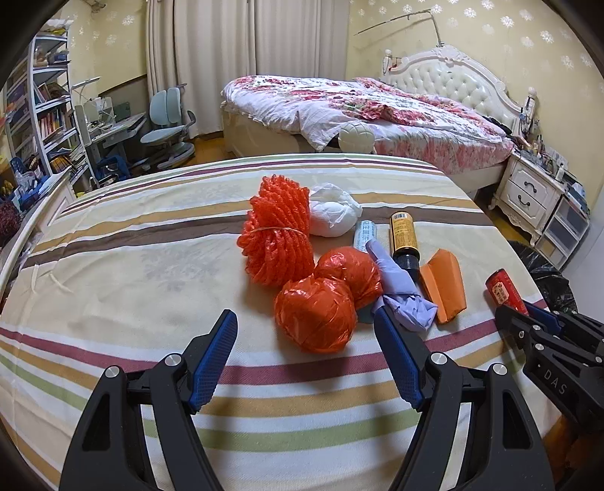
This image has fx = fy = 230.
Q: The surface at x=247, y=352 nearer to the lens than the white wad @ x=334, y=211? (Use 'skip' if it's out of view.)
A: Yep
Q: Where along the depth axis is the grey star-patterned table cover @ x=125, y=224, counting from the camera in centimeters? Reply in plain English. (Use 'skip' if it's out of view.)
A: skip
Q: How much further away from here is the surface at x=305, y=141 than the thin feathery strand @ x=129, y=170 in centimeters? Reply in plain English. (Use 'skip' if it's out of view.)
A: skip
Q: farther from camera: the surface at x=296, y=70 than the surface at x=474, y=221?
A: Yep
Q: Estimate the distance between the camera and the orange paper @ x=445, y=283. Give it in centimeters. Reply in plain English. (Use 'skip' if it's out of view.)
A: Estimated at 14.9 centimeters.
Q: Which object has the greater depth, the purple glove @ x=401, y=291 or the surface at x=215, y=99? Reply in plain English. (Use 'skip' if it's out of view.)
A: I think the surface at x=215, y=99.
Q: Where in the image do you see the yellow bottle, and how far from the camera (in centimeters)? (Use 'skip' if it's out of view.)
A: x=403, y=236, 17.9 centimeters
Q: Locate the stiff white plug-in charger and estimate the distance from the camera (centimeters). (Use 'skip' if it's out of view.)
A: skip
